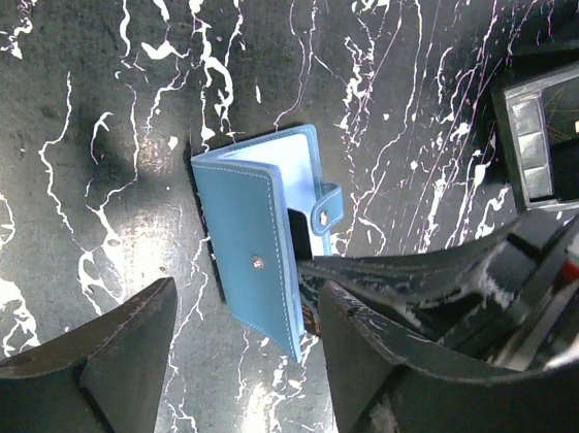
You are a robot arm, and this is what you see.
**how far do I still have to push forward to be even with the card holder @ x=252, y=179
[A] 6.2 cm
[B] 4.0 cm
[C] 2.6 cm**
A

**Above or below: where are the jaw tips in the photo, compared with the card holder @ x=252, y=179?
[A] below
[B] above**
A

